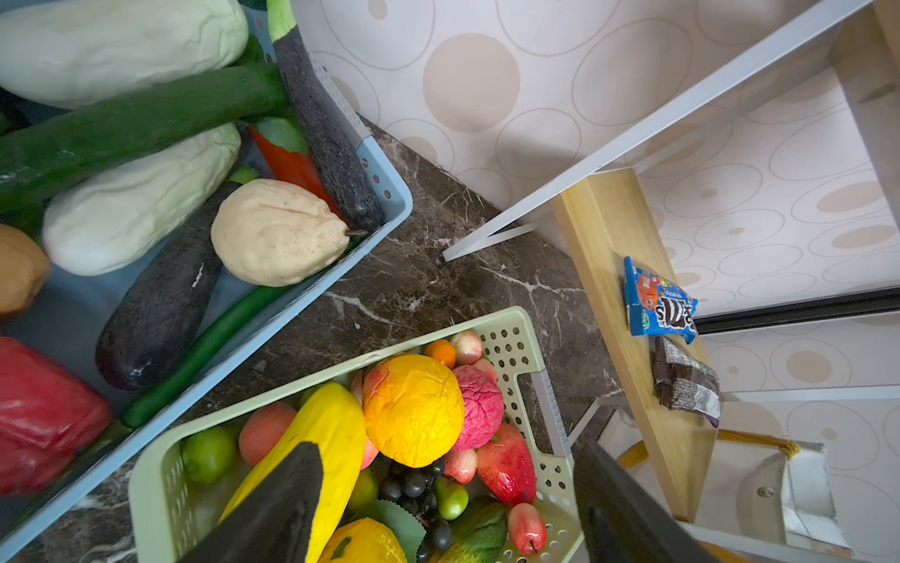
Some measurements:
Only counting the approach direction, the pale green slotted basket at (170, 524) is forward of the fingertip plane by 0.019m.
The blue basket at (76, 329) lies at roughly 0.187m from the camera.
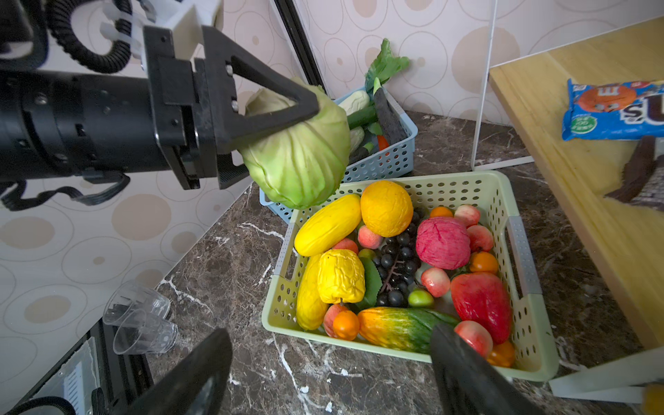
Only counting the approach direction, the cabbage at (296, 162) is forward of the fingertip plane by 0.104m.
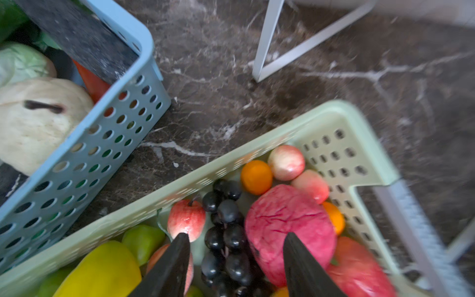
Only counting the approach direction, the green basket at (332, 133) is forward of the fingertip plane by 0.061m.
